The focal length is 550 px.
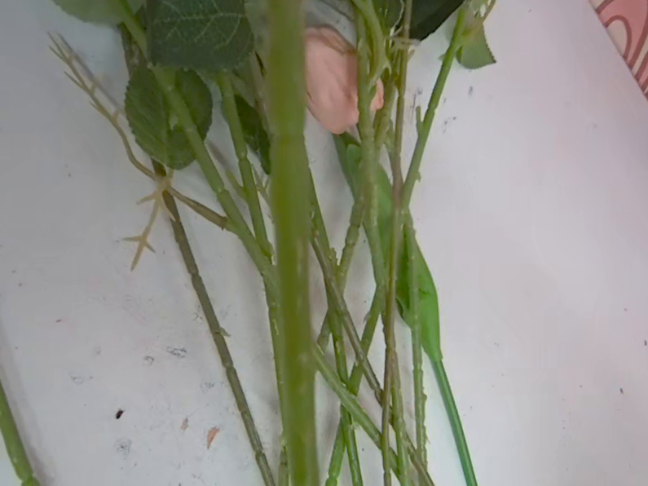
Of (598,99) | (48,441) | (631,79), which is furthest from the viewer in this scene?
(631,79)

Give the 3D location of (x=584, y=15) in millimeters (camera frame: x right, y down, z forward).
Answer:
(194, -156, 438)

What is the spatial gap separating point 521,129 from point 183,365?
10.50 inches

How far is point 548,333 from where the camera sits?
35.0 cm

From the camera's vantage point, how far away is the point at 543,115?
0.39m

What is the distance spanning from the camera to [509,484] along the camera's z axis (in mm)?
307

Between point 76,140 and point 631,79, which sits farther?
point 631,79

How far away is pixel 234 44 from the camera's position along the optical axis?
7.05 inches

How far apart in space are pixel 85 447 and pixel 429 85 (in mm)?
252

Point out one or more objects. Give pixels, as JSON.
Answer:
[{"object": "single green stem", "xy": [289, 202]}]

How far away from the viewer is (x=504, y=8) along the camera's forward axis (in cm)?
37.8

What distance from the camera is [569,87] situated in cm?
41.0

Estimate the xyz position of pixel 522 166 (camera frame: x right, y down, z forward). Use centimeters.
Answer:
(12.7, -4.4, 36.4)

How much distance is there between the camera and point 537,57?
0.39 m

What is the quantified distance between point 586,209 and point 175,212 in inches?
11.90

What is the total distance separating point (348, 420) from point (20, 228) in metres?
0.15

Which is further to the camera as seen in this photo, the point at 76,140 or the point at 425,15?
the point at 425,15

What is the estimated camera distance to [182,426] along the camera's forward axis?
20.8 centimetres
